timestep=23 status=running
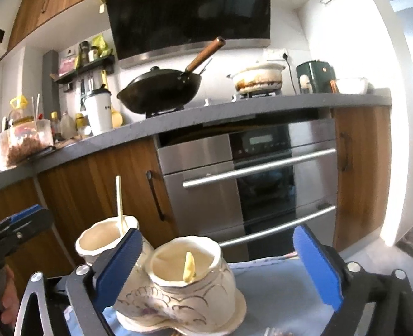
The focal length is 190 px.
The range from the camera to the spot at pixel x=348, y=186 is 60.7cm.
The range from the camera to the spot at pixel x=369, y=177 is 61.7cm.
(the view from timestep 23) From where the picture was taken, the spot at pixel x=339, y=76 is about 86.0cm away.
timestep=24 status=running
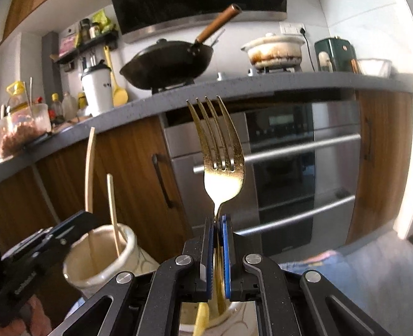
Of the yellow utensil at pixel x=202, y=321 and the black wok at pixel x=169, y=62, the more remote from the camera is the black wok.
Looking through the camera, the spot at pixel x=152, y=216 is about 52.0cm away.
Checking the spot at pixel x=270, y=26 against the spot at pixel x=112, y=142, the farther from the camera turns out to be the spot at pixel x=270, y=26.
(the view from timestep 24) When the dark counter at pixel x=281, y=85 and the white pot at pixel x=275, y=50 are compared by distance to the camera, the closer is the dark counter.
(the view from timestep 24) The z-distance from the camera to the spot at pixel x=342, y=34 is 71.8cm.
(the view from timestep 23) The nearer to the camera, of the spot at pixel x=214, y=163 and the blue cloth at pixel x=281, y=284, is the blue cloth at pixel x=281, y=284.
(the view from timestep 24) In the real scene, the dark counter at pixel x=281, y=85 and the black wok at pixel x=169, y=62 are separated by 35.7cm, point to point.
